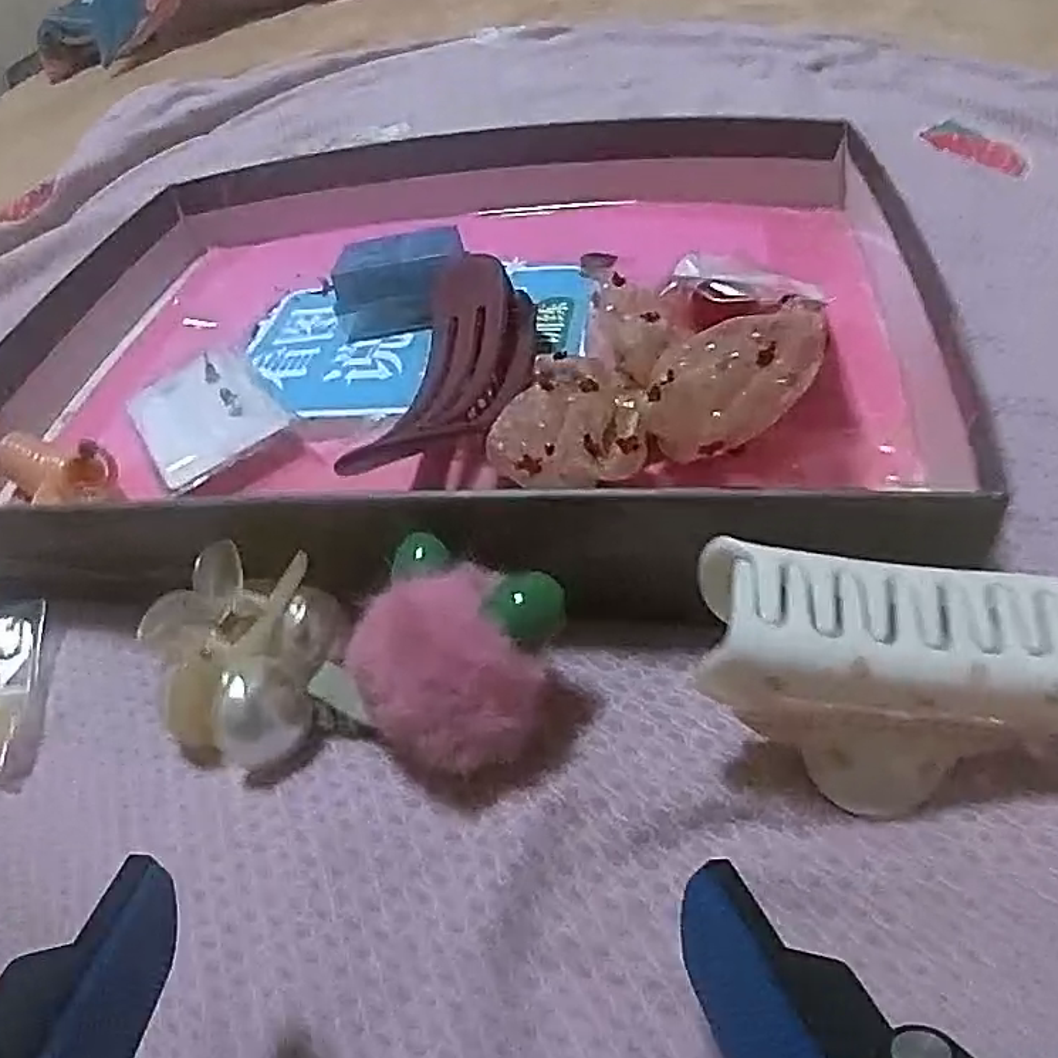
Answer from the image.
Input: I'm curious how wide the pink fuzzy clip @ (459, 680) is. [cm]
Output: roughly 3.8cm
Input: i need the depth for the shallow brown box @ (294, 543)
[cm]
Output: roughly 18.5cm
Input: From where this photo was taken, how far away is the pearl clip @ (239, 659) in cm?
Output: roughly 17.7cm
